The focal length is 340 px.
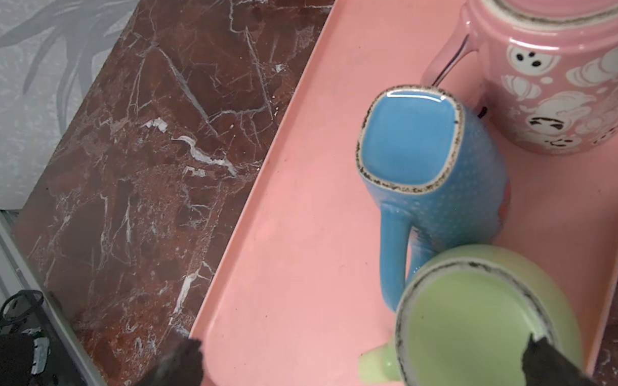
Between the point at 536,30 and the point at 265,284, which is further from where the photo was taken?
the point at 265,284

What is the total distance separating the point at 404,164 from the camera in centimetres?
15.0

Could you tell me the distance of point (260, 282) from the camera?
1.020 ft

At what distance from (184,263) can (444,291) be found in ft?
0.983

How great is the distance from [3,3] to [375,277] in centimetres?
66.9

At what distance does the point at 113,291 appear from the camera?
422 millimetres

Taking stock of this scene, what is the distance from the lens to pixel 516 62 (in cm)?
13.5

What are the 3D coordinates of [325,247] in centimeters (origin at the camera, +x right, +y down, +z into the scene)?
(1.5, 4.0, 28.3)

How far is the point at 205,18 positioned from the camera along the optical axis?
47.3cm

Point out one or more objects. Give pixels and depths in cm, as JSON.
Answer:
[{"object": "pink tray", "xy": [306, 275], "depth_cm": 28.6}, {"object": "pale green mug", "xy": [468, 349], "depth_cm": 12.0}]

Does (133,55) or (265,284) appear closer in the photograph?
(265,284)

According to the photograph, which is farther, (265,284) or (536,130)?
(265,284)

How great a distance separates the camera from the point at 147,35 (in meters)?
0.544

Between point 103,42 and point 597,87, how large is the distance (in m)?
0.750

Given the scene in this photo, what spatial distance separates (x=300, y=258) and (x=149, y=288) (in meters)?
0.187

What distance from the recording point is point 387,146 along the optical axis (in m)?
0.157

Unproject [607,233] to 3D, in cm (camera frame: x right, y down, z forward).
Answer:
(17.3, 2.3, 17.8)

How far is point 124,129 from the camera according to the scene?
50.4 centimetres
